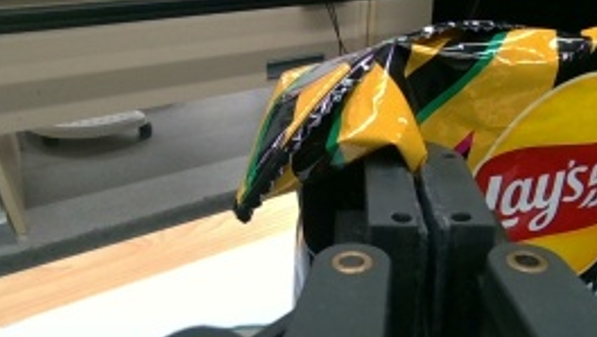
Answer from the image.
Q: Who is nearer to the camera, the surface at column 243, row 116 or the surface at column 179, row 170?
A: The surface at column 179, row 170.
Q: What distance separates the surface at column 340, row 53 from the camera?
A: 1.57 m.
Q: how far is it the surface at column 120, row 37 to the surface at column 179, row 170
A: 0.55 m.
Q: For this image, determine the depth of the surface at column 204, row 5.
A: 1.11 m.
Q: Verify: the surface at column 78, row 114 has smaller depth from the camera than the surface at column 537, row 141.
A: No.
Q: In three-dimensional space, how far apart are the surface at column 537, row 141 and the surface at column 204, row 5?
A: 1.06 m.
